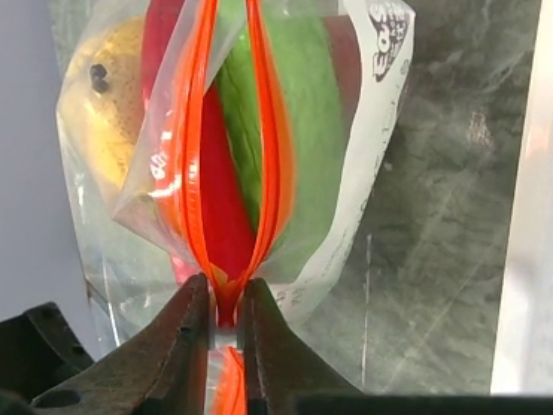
Tell me the distance from the viewpoint to pixel 510,75.
A) 2.8 cm B) 22.7 cm C) 11.2 cm D) 5.6 cm
B
Give me the direct distance from pixel 438,88 to pixel 446,69.
0.9 cm
How far from the camera would you say pixel 45,199 is?
A) 74.3 cm B) 18.6 cm C) 37.2 cm
A
